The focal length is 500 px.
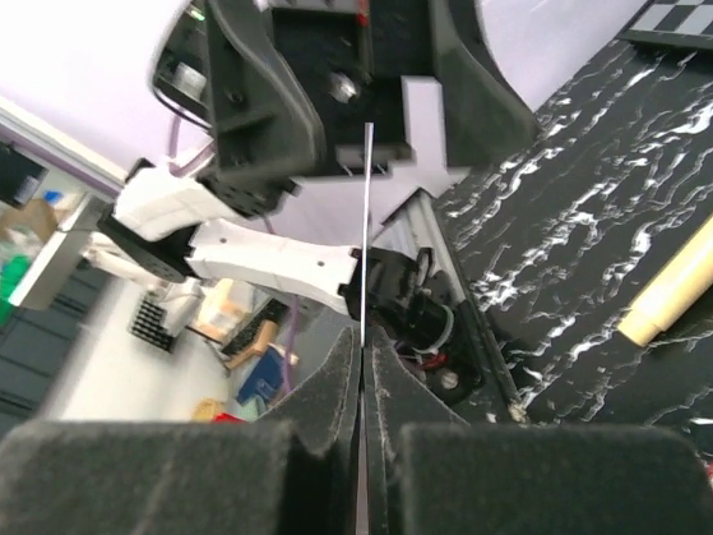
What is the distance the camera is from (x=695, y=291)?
14.82 inches

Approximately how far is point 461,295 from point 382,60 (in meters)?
0.402

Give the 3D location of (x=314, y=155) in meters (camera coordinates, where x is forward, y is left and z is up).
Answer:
(0.173, 0.014, 0.039)

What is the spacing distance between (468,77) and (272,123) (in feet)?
0.331

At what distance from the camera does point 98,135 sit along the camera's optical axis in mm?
722

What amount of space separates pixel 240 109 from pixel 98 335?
275.4 centimetres

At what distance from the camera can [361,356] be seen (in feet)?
0.373

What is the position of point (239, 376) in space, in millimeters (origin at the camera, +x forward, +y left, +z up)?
(1058, 247, -228)

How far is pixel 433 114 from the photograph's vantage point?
763 millimetres

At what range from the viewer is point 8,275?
252.4cm

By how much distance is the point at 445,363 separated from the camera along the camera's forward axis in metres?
0.573

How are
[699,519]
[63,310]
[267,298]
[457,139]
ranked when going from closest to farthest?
1. [699,519]
2. [457,139]
3. [267,298]
4. [63,310]

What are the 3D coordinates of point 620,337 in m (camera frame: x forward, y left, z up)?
(0.425, -0.229, -0.061)

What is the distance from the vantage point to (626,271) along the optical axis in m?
0.454

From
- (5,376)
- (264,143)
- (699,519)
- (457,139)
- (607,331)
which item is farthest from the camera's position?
(5,376)

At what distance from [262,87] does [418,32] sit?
0.101 m

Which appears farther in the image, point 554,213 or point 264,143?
point 554,213

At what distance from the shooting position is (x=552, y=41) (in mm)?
697

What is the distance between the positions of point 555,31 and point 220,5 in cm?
62.8

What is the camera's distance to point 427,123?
2.533 feet

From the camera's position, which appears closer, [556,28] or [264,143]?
[264,143]

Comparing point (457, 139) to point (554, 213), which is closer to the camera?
point (457, 139)

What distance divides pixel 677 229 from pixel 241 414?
68.6 cm
